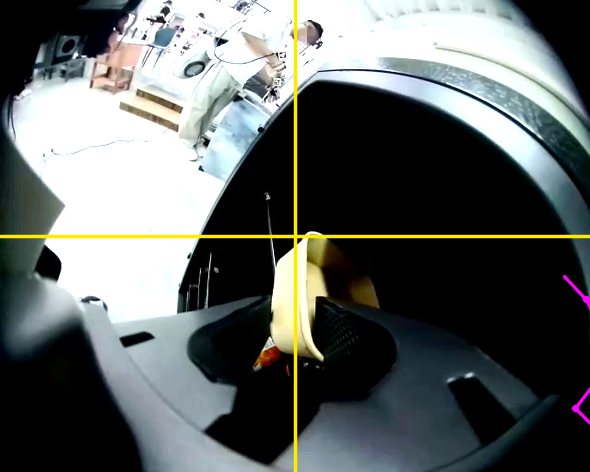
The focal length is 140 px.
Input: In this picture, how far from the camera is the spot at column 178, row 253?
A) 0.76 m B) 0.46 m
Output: A
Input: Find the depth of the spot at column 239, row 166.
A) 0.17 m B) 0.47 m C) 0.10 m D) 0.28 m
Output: A
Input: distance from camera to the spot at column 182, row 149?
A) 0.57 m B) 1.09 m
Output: B
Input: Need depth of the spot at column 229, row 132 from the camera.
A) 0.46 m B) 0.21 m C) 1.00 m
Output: C
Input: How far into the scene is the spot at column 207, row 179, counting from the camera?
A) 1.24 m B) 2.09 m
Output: A
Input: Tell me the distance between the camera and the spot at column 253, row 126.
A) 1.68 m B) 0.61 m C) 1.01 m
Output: C
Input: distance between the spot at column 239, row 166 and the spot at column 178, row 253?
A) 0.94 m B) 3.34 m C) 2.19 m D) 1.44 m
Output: A
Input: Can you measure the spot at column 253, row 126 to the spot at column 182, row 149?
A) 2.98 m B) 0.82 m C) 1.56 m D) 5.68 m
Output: B
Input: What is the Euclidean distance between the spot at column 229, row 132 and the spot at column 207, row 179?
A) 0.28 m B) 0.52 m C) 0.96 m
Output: B
